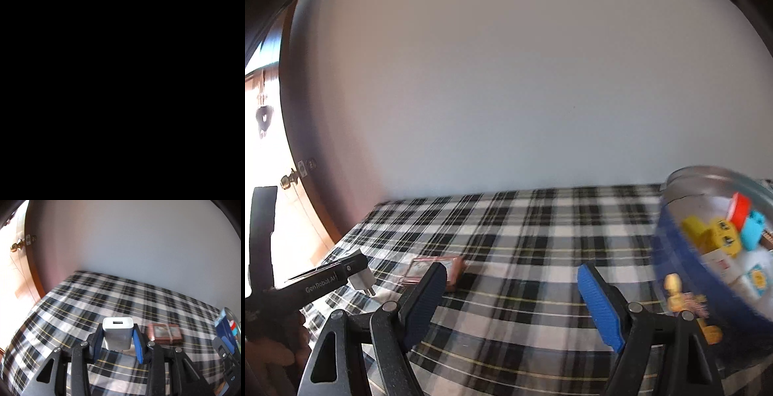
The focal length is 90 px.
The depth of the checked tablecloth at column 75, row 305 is 21.0 cm.
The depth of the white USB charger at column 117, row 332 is 10.3 cm.
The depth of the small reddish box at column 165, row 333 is 15.6 cm.
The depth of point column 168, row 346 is 15.1 cm.
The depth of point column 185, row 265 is 25.5 cm.
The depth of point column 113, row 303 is 23.1 cm.
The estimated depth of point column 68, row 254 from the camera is 33.8 cm.
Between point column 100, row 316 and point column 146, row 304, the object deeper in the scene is point column 146, row 304.
